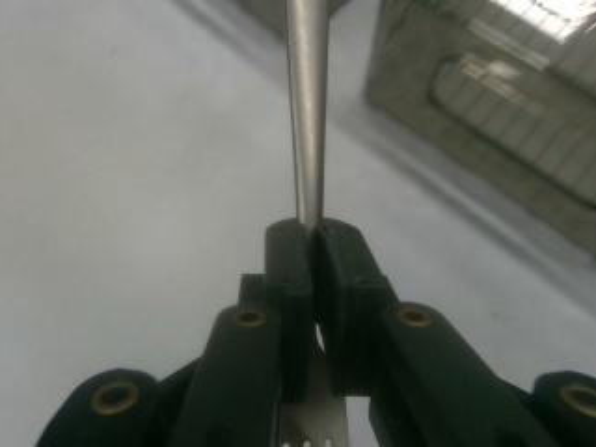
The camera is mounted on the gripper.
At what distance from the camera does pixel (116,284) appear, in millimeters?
193 mm.
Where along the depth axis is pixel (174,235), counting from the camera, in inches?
7.8 in.
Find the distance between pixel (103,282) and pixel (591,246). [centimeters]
22.3 cm.
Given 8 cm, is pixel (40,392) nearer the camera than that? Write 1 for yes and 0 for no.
0
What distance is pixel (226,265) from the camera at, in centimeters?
19.4 cm.
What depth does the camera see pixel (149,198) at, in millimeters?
204 mm.
